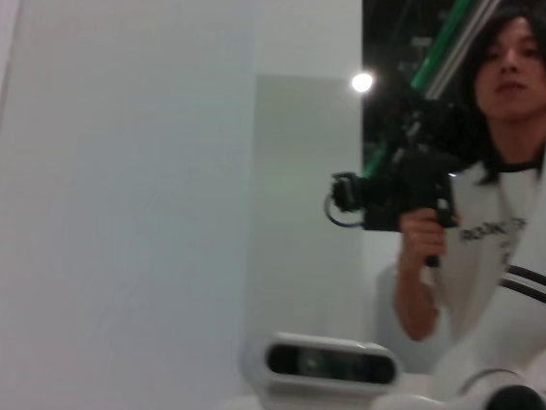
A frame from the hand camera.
What distance separates the person near 494,162 from the camera?
Answer: 1.13 meters
Quick one: how much further out is the surface at 370,272 than the surface at 288,16?
Answer: 1.47 meters
camera distance: the surface at 77,302 less than the surface at 307,281?
Answer: Yes
camera-to-surface at 309,271 minus camera-to-surface at 43,377?
Answer: 0.97 meters
What's the distance to the surface at 403,26 from the camera position?
Answer: 4.63 meters
